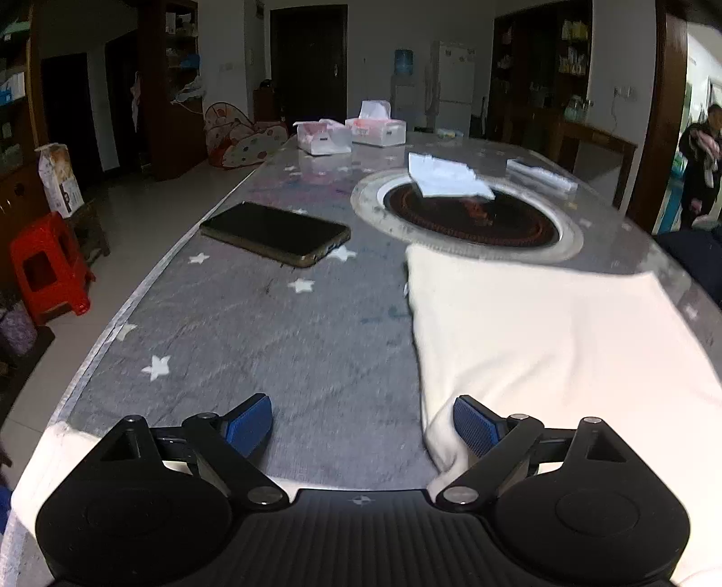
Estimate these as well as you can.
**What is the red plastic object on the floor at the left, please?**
A stool.

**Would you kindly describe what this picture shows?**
A gripper is over a table with a grey star-patterned cover, a pale cloth, a dark phone and tissue packs, in a room with shelves, a fridge and a water dispenser.

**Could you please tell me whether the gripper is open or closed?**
It is open.

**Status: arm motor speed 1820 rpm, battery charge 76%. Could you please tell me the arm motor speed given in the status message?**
The arm motor speed is 1820 rpm.

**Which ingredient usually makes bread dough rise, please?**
Yeast.

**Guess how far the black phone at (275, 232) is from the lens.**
around 31.6 cm

